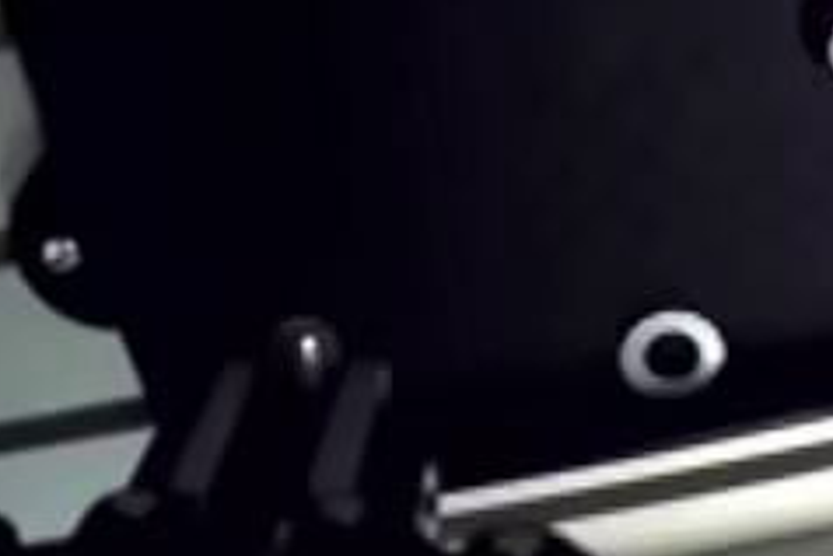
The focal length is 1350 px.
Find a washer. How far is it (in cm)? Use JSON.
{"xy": [670, 351], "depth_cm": 30.6}
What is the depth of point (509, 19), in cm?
26.9
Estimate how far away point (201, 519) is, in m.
0.136
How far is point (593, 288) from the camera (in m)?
0.299
